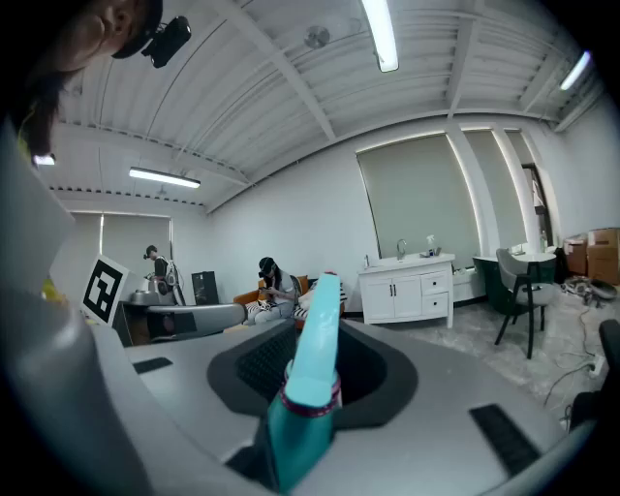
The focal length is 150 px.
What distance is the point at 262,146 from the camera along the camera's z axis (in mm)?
2124

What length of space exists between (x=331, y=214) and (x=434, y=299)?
5.773ft

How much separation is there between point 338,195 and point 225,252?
10.442 feet

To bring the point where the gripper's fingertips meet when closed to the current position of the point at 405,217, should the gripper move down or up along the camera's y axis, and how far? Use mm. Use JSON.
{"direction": "up", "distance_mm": 486}

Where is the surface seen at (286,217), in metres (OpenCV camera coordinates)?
(-0.460, -0.547, 2.634)

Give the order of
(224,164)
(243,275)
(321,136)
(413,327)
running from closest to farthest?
(413,327) < (321,136) < (224,164) < (243,275)

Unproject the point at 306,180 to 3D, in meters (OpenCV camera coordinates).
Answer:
(-0.082, -1.166, 2.429)

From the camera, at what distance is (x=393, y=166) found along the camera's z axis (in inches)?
75.82

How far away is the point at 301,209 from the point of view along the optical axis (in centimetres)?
248.0

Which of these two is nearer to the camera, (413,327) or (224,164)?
(413,327)

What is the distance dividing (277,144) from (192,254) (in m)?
3.485

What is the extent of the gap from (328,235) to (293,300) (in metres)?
1.101

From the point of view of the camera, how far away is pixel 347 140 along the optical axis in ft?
6.838

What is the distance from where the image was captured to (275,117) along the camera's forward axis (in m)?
1.603

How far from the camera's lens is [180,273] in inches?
117.08

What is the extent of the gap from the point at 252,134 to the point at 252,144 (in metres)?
0.241

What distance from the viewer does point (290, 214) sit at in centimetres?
259.0

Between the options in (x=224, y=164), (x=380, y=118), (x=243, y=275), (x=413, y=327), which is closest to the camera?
(x=413, y=327)

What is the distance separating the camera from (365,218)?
78.72 inches

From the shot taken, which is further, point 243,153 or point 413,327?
point 243,153

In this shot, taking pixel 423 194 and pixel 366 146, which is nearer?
pixel 423 194

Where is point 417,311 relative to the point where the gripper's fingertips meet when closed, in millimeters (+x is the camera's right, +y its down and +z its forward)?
(1134, 633, 1182)

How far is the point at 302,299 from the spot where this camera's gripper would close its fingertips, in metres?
1.874

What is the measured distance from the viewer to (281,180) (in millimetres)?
2683

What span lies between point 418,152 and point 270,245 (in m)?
3.040

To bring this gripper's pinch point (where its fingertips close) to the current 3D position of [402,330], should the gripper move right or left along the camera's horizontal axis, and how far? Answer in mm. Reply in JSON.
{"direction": "right", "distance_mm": 1061}

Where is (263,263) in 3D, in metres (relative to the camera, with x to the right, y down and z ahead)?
(-0.595, 0.195, 1.747)
